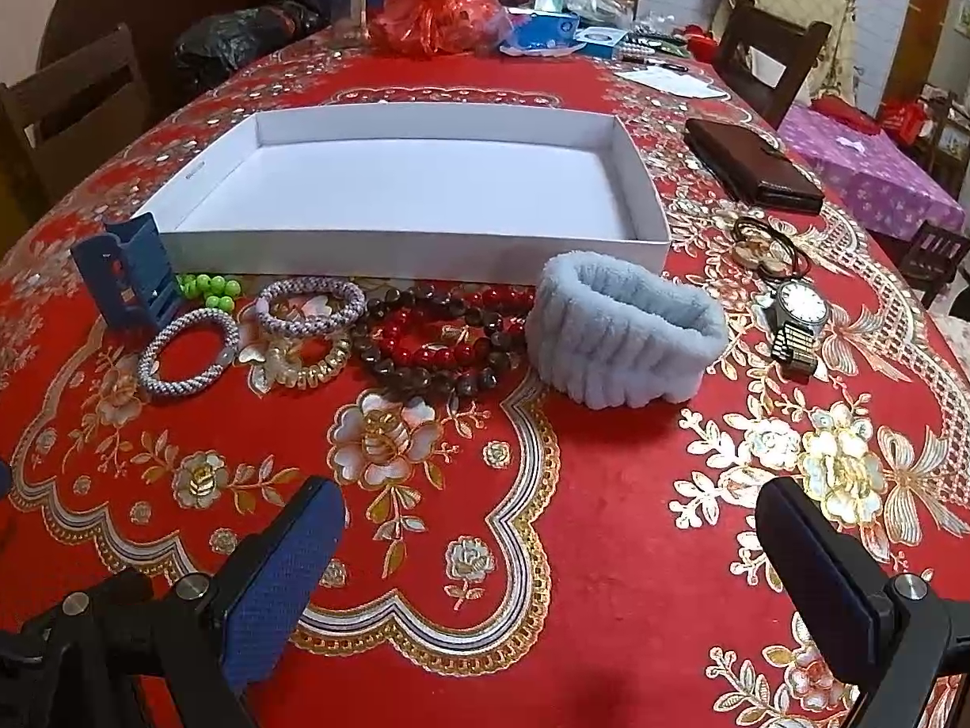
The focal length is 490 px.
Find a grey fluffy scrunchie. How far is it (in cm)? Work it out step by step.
Position in the image: (626, 335)
Edge pixels: (534, 306), (706, 372)
Span in the image = sqrt((706 - 534)^2 + (372 - 306)^2) = 184 px
True span ≈ 7.3 cm
Depth = focal length * true span / span in the image = 490 * 7.3 / 184 = 19.4 cm
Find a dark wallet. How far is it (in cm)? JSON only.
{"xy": [753, 165], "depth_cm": 38.5}
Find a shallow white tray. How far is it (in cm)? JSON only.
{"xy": [412, 248], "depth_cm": 23.6}
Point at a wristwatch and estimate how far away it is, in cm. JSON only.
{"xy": [796, 319], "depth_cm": 24.5}
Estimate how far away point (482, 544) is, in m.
0.16
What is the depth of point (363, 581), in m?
0.14
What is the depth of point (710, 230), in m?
0.32
